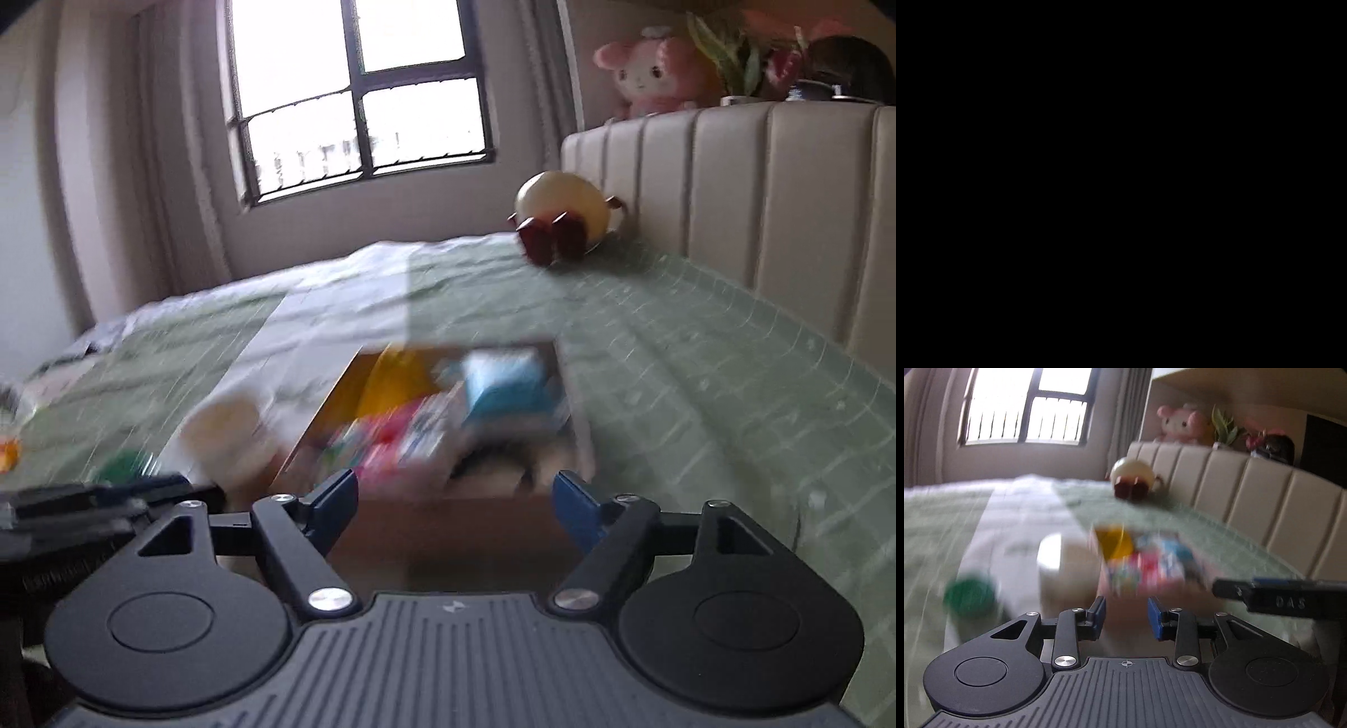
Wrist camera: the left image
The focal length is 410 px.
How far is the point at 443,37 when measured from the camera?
1688 mm

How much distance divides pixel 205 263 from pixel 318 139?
2.956 feet

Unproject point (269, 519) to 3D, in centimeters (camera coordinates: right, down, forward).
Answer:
(-4.0, 3.1, 8.1)

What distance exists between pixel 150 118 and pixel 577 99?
7.201ft

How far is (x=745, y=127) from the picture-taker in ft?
1.33

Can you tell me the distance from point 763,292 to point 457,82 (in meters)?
2.02

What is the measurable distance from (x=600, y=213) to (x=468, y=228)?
135.0 centimetres

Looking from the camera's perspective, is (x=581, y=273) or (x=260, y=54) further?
(x=260, y=54)

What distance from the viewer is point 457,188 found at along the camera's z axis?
2.01 meters

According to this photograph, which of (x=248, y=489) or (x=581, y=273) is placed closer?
(x=248, y=489)

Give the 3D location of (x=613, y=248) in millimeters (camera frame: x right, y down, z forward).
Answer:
(357, -286, 853)

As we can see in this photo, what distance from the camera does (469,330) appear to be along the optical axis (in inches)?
22.86

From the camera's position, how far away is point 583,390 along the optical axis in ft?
1.31

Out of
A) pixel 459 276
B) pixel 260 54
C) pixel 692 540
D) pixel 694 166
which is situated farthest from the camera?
pixel 260 54

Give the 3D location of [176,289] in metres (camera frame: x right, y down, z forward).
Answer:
(-1.570, -0.500, 1.971)

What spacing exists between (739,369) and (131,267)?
2.49 m

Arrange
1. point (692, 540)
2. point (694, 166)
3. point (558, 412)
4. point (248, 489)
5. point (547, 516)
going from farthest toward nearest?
point (694, 166) → point (558, 412) → point (248, 489) → point (547, 516) → point (692, 540)

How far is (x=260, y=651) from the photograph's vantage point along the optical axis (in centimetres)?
4.0

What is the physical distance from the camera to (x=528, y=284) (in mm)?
731

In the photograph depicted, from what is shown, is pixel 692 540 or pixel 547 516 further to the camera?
pixel 547 516

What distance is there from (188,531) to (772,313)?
616 mm

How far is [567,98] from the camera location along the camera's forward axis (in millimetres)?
1658

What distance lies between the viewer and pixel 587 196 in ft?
2.69
